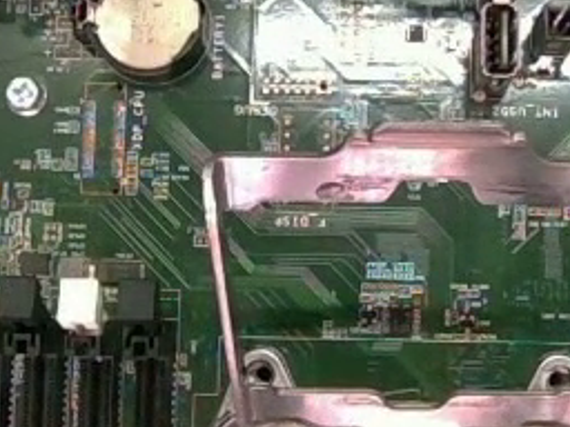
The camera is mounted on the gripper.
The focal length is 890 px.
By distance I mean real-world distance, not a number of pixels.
point-to-point distance the point at 179,101–the point at 548,245 - 0.076 metres
the point at 332,58 camera distance - 0.172 metres
the point at 548,245 distance from lens - 0.164 metres
measured distance the point at 303,376 to the point at 488,196 - 0.048 metres
lens-to-point at 488,196 distance - 0.164 metres
Euclidean distance the point at 228,61 to the point at 332,58 - 0.020 metres
viewer distance to the point at 406,112 - 0.170 metres
